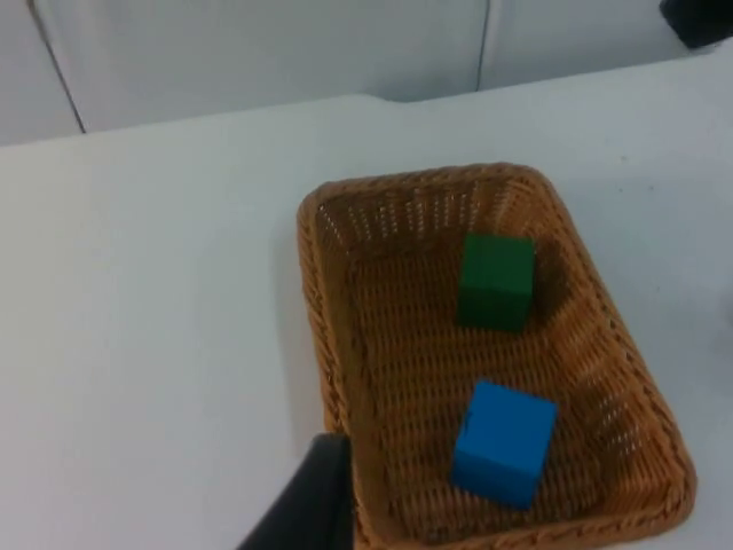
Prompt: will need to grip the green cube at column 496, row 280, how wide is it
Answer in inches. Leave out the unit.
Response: 1.9

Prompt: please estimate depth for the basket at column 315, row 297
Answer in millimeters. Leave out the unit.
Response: 462

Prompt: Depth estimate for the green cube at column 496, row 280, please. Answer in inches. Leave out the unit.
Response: 18.7

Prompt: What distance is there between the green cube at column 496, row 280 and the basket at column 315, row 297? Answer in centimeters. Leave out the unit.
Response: 12.3

